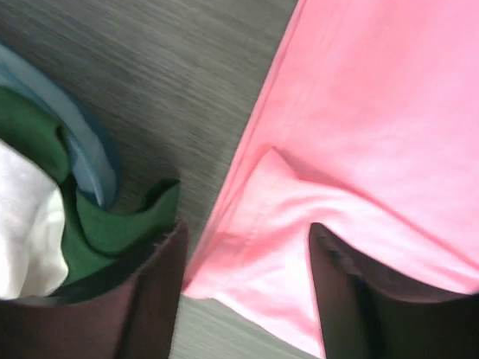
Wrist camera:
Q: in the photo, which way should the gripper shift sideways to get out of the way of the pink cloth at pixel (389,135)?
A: left
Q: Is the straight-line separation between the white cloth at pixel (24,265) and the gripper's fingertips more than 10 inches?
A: No
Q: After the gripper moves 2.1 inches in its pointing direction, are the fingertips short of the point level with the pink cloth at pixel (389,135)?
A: Yes
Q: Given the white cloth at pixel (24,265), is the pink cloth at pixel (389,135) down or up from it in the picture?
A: up
